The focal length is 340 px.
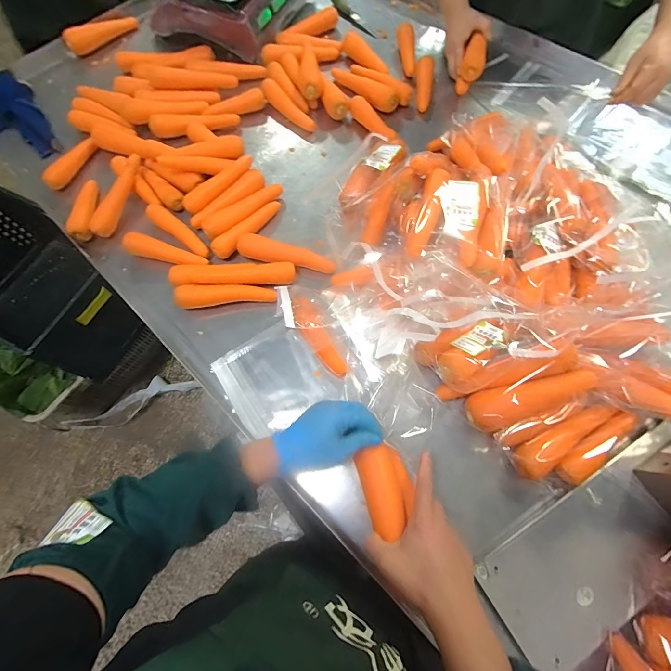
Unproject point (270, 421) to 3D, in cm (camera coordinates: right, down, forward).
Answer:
(-10.1, 13.4, 53.6)

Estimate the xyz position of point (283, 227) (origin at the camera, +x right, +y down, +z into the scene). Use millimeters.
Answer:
(-103, -215, 687)

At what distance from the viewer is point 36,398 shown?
117.3 centimetres

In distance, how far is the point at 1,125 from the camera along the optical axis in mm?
852

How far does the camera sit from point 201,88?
0.811m

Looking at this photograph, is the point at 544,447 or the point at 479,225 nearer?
the point at 544,447

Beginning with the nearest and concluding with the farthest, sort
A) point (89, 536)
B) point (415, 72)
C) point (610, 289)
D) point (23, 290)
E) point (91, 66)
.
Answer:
1. point (89, 536)
2. point (610, 289)
3. point (415, 72)
4. point (91, 66)
5. point (23, 290)

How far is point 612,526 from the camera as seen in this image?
1.513 feet

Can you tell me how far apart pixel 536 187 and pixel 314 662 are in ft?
2.286

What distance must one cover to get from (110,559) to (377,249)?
1.612 ft

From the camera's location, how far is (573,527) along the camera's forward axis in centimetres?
46.5

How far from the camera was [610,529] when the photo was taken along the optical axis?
461 mm

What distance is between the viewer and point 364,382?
557 millimetres

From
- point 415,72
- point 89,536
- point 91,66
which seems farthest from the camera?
point 91,66

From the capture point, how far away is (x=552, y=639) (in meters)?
0.418

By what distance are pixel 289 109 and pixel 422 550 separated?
89.0cm

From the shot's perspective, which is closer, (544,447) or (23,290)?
(544,447)

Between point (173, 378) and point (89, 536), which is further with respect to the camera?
point (173, 378)

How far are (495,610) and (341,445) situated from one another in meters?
0.287

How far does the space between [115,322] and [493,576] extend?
112.8 cm

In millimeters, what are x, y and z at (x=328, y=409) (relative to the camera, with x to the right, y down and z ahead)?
(-9, 90, 419)

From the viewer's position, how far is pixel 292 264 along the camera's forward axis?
2.035 feet

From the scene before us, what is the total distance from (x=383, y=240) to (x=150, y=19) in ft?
2.982
